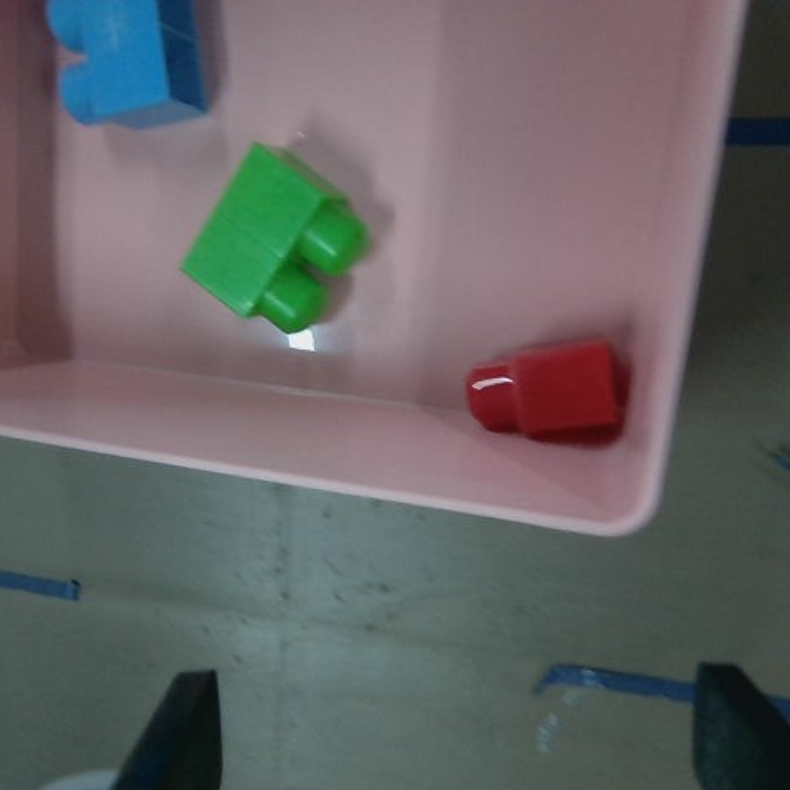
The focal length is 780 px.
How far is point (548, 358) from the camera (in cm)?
30.3
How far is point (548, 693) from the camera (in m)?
0.38
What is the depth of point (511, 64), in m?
0.33
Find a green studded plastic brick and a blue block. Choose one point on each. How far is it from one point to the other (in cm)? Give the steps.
Green studded plastic brick: pixel (281, 222), depth ~ 32.9 cm
Blue block: pixel (135, 79), depth ~ 32.9 cm
Difference in the image plane ~ 8.6 cm
Depth difference = 32.9 - 32.9 = 0.0 cm
Straight-line distance = sqrt(difference in the image plane**2 + depth difference**2) = sqrt(8.6**2 + 0.0**2) = 8.6 cm
